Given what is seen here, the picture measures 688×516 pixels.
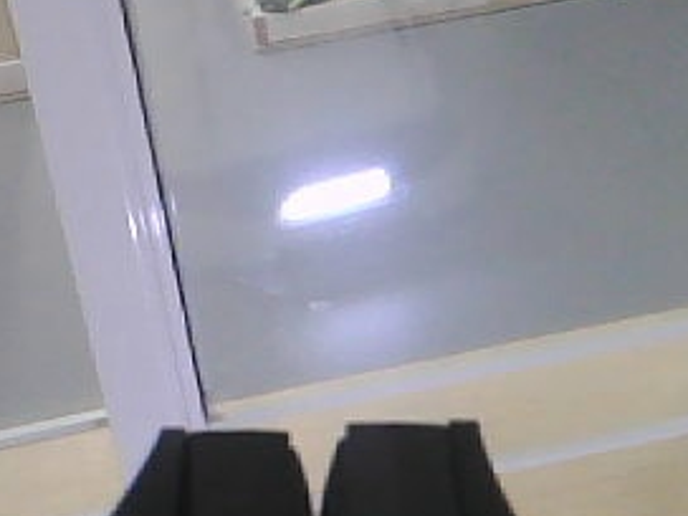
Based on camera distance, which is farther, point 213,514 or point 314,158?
point 314,158

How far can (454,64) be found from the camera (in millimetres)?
984

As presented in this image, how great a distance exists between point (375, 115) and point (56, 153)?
0.820ft

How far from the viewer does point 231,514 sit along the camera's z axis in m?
0.10

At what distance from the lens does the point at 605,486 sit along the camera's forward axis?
120.0 cm

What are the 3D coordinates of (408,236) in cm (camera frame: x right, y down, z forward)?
(5.5, -1.8, 104.0)

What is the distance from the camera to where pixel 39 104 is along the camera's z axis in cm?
91.7

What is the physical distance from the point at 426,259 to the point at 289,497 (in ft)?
3.12

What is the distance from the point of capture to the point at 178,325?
40.07 inches

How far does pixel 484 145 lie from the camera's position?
1.02m

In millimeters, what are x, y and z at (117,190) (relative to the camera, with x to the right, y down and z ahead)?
(-173, -52, 958)

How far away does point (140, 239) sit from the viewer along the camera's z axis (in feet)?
3.21

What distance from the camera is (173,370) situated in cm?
103.5

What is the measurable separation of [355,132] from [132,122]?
0.583 ft

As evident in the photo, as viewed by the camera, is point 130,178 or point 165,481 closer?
point 165,481

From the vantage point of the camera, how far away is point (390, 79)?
98.0cm

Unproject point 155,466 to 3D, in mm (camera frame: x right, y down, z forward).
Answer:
(-17, 19, 115)

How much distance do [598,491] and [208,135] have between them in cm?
52.7

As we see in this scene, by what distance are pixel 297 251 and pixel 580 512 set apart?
403 mm

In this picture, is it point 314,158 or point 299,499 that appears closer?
point 299,499

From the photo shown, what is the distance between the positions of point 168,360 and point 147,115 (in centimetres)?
21.2
